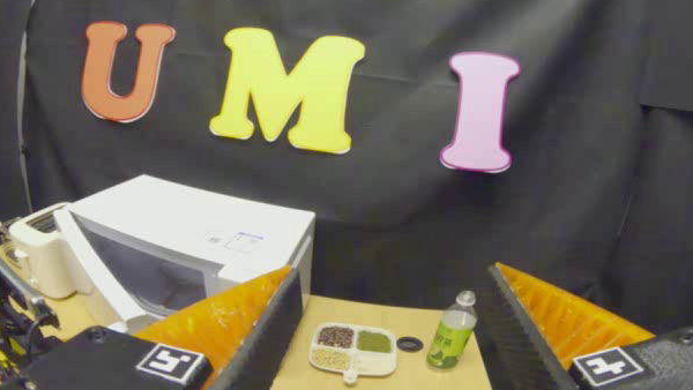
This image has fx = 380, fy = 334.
From the camera's point of view, which is nearer: the point at column 493, row 260 or the oven at column 185, row 242?
(A) the oven at column 185, row 242
(B) the point at column 493, row 260
A
depth from camera for the point at column 455, row 124
(A) 20.1 centimetres
(B) 166.9 centimetres
(C) 40.7 centimetres
(D) 82.4 centimetres
D
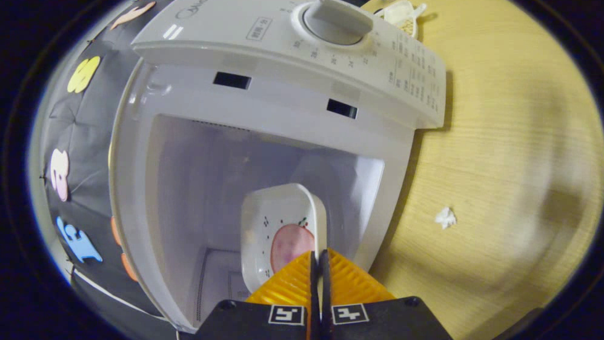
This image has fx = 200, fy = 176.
From the camera's point of view, which is nearer: the pink food slice at column 289, row 246 or the small white scrap at column 444, row 217?
(A) the small white scrap
(B) the pink food slice
A
depth from camera for the point at column 345, row 178
(A) 11.9 centimetres
(B) 20.8 centimetres
(C) 36.3 centimetres
(D) 6.9 centimetres
B
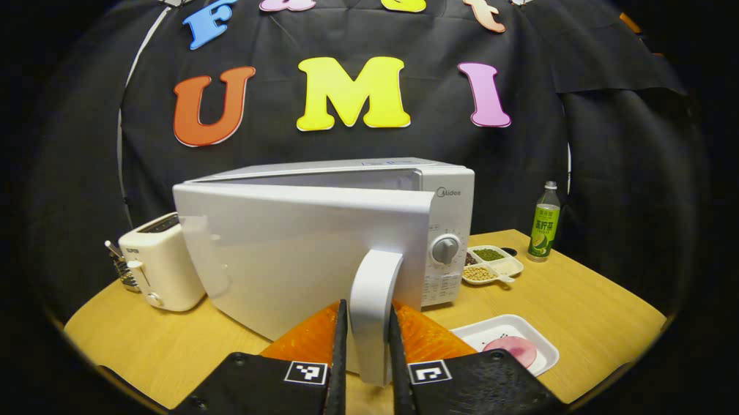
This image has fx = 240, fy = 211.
From the camera's point of view, which is nearer: the white microwave door at column 300, row 257 or the white box-shaped microwave oven at column 417, row 177?
(A) the white box-shaped microwave oven
(B) the white microwave door
B
depth from camera for the point at column 534, row 335
(A) 12.0 centimetres
(B) 21.1 centimetres
B
